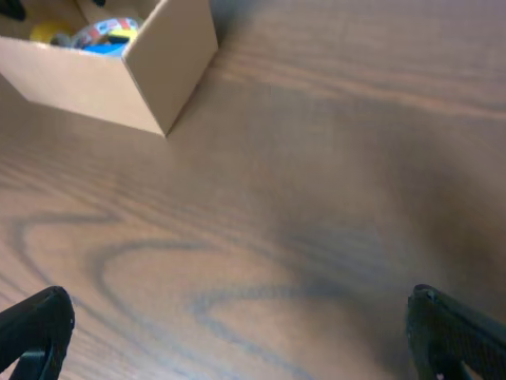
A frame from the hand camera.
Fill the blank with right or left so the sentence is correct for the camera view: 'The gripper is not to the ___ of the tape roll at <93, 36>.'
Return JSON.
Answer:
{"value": "left"}
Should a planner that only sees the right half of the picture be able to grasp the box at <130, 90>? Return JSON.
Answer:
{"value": "no"}
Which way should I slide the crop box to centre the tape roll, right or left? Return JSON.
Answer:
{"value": "left"}
